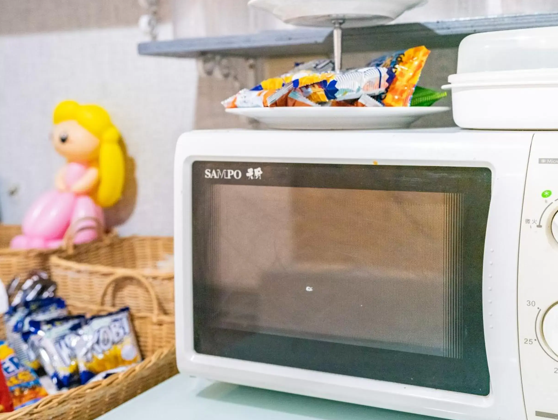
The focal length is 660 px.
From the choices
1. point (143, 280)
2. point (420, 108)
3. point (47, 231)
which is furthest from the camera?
point (47, 231)

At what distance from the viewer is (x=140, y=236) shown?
143 centimetres

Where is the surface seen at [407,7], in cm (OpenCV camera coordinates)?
(17, -26, 85)

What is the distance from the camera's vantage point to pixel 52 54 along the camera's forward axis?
1.55m

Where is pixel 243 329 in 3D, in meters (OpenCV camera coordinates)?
(-0.05, 0.15, 0.85)

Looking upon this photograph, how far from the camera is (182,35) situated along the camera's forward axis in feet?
3.62

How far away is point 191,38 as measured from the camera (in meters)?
1.03

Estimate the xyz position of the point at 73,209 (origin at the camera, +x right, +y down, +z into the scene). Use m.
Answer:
(-0.43, 0.00, 1.41)

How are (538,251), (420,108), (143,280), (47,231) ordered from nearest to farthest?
(538,251), (420,108), (143,280), (47,231)

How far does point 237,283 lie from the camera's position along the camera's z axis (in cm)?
85

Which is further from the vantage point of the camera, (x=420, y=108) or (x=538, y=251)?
(x=420, y=108)

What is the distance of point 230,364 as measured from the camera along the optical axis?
86cm

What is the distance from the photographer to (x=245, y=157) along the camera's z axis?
823mm

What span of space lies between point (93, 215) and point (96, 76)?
329mm

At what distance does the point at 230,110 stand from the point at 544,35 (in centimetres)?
39

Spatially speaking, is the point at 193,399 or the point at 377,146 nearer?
the point at 377,146

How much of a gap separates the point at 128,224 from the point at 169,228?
0.36ft

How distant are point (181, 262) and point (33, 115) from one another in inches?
36.3

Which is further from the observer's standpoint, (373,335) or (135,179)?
(135,179)

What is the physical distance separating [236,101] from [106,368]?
1.52ft

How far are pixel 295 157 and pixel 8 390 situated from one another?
0.50 meters

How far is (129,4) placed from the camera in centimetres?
143

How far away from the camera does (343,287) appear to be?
791mm
